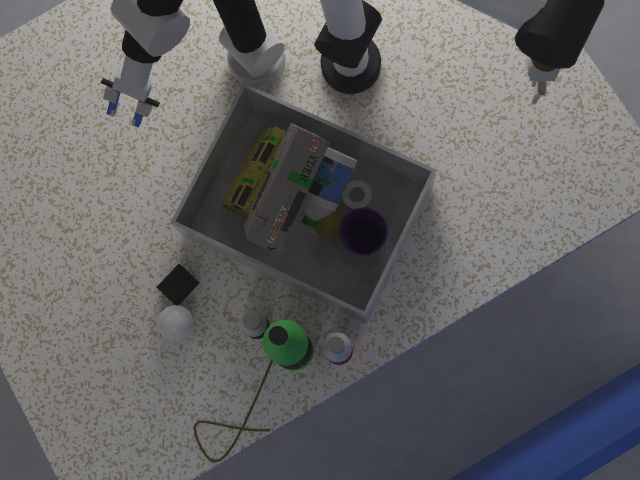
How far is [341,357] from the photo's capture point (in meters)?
1.748

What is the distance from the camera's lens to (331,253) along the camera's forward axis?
74.52 inches

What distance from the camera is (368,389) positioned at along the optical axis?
243.9cm

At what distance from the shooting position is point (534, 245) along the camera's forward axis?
1.875 meters

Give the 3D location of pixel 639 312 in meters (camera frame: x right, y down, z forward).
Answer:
(0.795, 0.180, 2.435)

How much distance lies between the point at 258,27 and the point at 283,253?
1.416ft

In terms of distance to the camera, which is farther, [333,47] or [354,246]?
[354,246]

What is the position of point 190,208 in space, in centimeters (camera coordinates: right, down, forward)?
(-24.6, -6.0, 186.0)

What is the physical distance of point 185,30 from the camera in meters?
1.605

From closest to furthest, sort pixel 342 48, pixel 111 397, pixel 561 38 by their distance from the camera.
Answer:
pixel 561 38, pixel 342 48, pixel 111 397

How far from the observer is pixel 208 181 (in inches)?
74.56

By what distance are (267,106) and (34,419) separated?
0.748 m

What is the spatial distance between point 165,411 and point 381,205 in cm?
57.2

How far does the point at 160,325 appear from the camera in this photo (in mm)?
1832

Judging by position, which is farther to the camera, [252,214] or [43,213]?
[43,213]

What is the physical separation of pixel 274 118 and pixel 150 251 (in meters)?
0.360

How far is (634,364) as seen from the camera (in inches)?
94.94
